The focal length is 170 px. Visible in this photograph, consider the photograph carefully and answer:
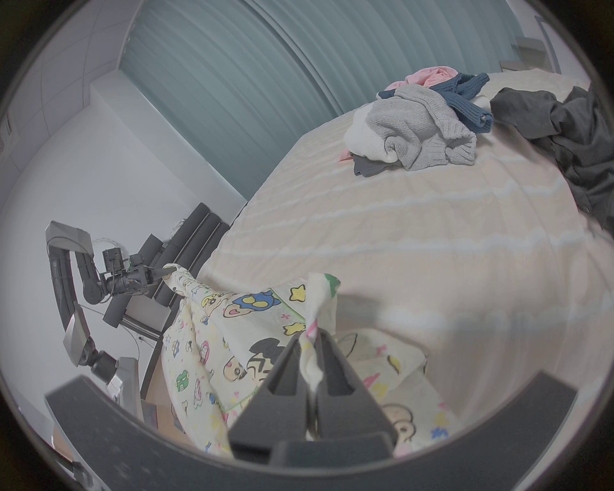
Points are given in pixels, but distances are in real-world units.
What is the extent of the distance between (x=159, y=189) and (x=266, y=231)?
1.939 m

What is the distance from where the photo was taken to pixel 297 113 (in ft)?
3.846

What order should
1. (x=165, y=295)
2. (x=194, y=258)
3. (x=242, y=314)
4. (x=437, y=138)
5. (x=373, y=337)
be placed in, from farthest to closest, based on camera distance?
(x=194, y=258)
(x=165, y=295)
(x=437, y=138)
(x=242, y=314)
(x=373, y=337)

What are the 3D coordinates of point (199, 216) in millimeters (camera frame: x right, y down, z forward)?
(-1251, -335, 1701)

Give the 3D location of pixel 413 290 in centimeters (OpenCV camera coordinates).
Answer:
(10.0, 4.2, 13.6)

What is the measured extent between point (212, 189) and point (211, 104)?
3.193 ft

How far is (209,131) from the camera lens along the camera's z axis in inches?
55.39

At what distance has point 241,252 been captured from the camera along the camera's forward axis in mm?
416

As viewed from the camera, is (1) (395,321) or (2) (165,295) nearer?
(1) (395,321)

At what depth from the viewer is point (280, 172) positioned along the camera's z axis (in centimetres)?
71.7

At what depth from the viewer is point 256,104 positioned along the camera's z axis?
3.774 ft

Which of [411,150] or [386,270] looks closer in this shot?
[386,270]

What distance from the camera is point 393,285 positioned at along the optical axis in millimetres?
152

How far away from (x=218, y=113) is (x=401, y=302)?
1.997m

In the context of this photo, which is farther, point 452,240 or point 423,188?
point 423,188

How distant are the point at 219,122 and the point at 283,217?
5.650ft

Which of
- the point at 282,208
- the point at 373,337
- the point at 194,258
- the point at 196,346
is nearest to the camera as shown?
the point at 373,337

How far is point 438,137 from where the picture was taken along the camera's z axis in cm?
19.3

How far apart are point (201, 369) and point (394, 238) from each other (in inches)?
13.91

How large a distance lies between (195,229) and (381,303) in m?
2.047

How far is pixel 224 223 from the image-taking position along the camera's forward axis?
1.960 m

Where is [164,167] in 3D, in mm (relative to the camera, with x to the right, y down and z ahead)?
(-1588, -867, 1380)

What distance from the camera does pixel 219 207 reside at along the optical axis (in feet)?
6.251
